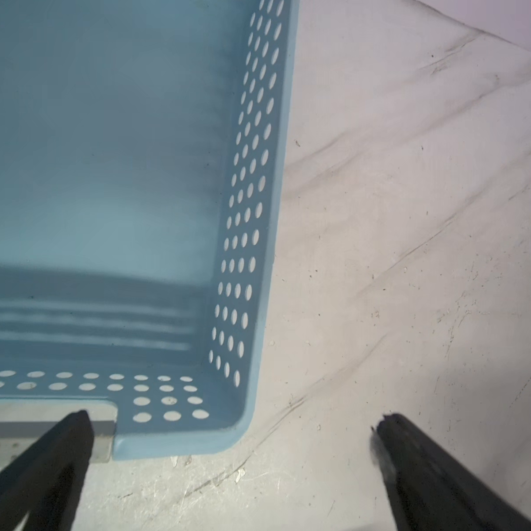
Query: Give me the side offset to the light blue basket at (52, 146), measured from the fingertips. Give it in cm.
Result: left by 12.6 centimeters
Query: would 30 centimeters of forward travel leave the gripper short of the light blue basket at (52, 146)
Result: nope
